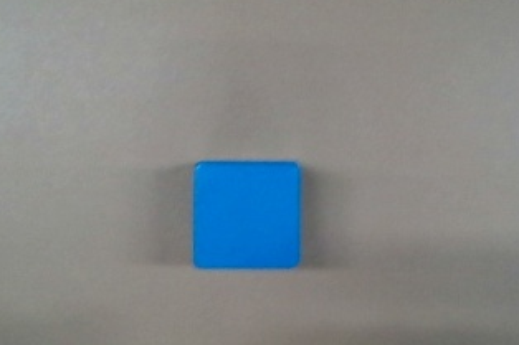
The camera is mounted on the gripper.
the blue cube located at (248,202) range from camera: 28.9 cm
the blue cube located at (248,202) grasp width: 4.8 cm
